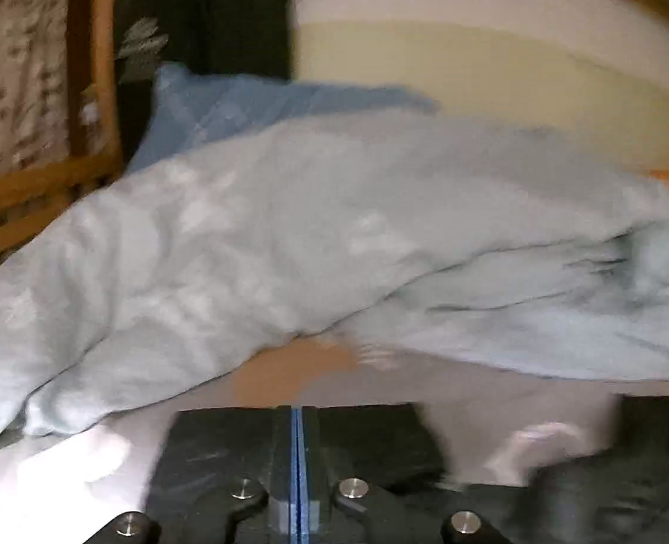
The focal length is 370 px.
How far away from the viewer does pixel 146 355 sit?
0.328 metres

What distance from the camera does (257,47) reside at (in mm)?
753

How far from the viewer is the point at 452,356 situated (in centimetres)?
39.6

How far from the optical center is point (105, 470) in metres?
0.217

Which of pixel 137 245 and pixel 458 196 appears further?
pixel 458 196

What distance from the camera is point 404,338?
415 mm

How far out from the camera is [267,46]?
75.6cm

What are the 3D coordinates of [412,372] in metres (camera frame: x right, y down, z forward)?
(0.086, 0.105, 0.373)

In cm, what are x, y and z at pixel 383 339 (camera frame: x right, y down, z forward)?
(5.9, 7.8, 42.0)

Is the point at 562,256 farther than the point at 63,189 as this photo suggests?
No

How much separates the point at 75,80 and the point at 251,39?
1.596ft

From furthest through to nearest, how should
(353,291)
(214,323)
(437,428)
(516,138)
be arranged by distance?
(516,138) > (353,291) > (214,323) > (437,428)

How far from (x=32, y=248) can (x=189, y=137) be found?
1.487 feet

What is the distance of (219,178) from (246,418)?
345 millimetres

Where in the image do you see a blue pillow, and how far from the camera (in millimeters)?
(232,98), 746 millimeters

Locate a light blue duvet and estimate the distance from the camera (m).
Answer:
[292, 258], 0.424 m

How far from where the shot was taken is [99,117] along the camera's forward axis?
80.5cm

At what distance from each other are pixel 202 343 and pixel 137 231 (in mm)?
180

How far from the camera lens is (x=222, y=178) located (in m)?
0.473
